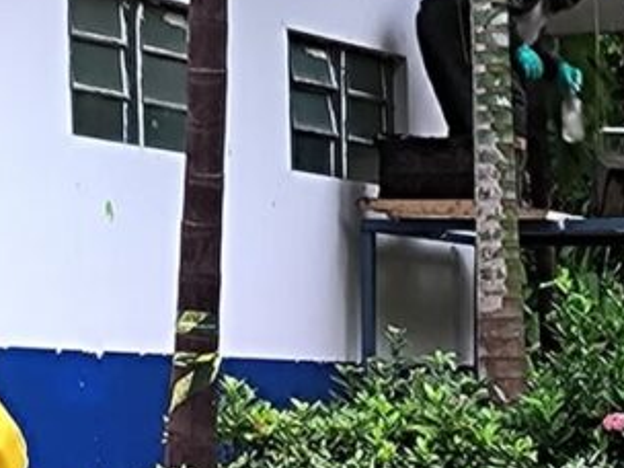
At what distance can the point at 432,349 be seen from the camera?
51.7ft

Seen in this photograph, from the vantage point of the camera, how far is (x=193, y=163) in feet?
33.3

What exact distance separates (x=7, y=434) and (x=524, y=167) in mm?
9887

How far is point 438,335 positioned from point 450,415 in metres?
3.42

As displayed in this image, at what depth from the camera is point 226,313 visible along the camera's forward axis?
44.0ft

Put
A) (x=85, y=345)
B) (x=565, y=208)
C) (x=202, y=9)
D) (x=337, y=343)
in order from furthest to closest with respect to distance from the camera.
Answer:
(x=565, y=208) > (x=337, y=343) > (x=85, y=345) > (x=202, y=9)

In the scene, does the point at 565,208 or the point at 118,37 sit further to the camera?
the point at 565,208

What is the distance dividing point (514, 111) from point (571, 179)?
3.13 meters

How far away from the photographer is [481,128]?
13119mm

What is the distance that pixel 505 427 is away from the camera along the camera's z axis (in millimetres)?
12627

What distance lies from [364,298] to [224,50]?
456 cm

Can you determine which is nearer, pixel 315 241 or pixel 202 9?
pixel 202 9

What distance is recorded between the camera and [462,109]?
14.7 metres

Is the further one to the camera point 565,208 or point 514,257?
point 565,208

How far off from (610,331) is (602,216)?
2830 millimetres

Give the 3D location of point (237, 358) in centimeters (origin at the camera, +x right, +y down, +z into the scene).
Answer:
(-38, 64, 1348)

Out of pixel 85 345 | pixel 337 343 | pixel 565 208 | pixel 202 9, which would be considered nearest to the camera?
pixel 202 9

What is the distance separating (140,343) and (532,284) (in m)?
4.32

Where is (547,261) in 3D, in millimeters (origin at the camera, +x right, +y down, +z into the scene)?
(1536, 182, 17026)

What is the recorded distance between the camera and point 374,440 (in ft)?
40.3

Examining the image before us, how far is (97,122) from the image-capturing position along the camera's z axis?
41.2ft

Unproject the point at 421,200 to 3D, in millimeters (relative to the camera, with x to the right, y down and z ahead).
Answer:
(597, -184, 14193)

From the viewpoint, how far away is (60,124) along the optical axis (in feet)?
39.9
